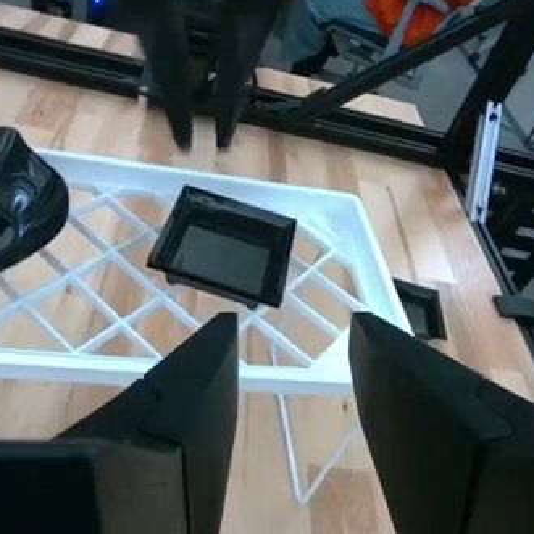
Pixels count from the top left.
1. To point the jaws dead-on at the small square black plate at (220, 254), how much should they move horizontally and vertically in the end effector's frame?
26 mm left, then 36 mm down
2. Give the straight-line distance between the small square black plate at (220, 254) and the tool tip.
Around 154 mm
